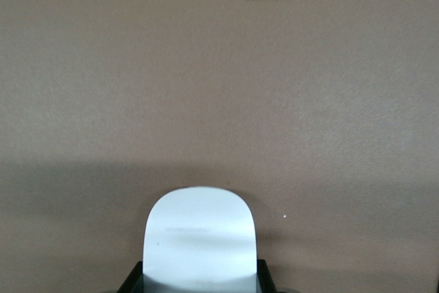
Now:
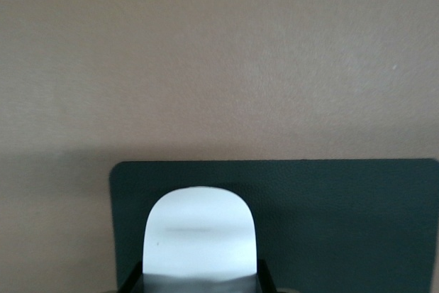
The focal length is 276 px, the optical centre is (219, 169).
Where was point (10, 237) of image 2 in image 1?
[318, 289]
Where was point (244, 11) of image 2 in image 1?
out of view
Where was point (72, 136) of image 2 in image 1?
[415, 191]
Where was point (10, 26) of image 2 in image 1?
[383, 75]
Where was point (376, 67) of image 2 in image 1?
out of view
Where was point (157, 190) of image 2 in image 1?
out of view
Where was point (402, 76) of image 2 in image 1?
out of view
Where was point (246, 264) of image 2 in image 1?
moved
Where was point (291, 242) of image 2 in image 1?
out of view
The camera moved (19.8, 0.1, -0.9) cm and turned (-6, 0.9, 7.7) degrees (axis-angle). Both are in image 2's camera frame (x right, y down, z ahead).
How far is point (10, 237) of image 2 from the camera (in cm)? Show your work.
Match in image 1: (318, 289)
Lens distortion: small
Corrected for the turn = (318, 289) rotated by (6, -0.9, -7.7) degrees = (322, 242)
Disparity in x = 322 − 10 = 312 px
Pixels from centre = 322 − 219 = 103 px
Depth = (focal length × move right − pixels from centre × move ahead) / disparity = (276 × 19.8 − 103 × (-0.9)) / 312 = (5464.8 − (-92.7)) / 312 = 5557.5 / 312 = 17.8 cm
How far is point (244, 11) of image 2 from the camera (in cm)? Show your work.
Match in image 1: out of view, so can't triangulate
Depth by eye ≈ 15.4 cm
